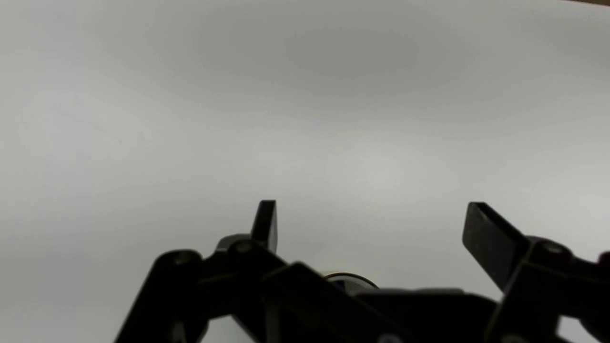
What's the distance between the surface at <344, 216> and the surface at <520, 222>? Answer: 0.216 metres
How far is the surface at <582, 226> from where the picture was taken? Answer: 0.430 metres
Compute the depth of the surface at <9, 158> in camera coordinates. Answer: 0.435 metres
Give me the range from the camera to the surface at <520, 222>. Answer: 0.429 metres
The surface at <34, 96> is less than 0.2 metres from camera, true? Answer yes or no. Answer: no
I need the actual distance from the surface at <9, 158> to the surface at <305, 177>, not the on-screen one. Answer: 0.368 metres
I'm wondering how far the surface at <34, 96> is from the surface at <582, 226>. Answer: 0.707 metres
